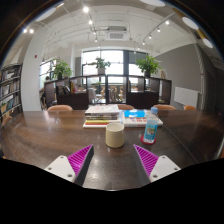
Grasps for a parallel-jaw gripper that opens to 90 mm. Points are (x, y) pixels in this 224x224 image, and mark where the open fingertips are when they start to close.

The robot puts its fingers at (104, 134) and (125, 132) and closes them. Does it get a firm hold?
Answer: Yes

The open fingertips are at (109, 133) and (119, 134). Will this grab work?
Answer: No

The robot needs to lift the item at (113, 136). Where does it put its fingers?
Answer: [[105, 133], [124, 133]]

